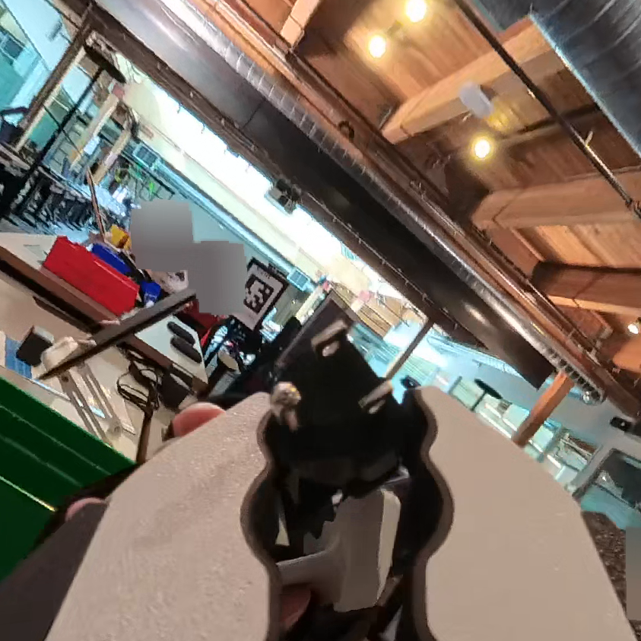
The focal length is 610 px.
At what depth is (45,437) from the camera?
65.5cm

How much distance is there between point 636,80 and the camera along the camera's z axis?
2.553 metres

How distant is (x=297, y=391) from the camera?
0.386 feet

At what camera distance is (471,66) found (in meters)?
4.922

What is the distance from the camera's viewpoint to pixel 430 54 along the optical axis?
5.309m
